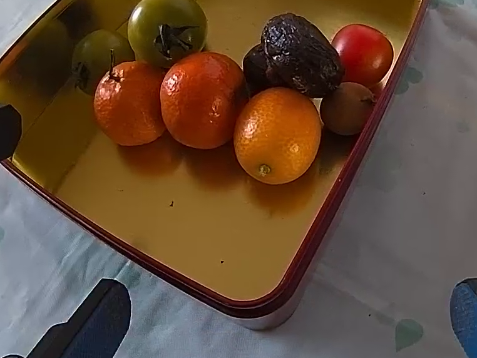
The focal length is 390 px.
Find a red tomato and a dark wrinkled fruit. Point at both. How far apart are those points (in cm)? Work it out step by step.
Red tomato: at (364, 49), depth ~ 17.3 cm
Dark wrinkled fruit: at (302, 57), depth ~ 14.3 cm
Offset across the image ~ 3.4 cm
Depth offset = 17.3 - 14.3 = 3.0 cm
Total distance = sqrt(offset across the image**2 + depth offset**2) = sqrt(3.4**2 + 3.0**2) = 4.5 cm
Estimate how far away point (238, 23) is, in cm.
21.9
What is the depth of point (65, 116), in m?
0.187
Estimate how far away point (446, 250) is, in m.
0.154
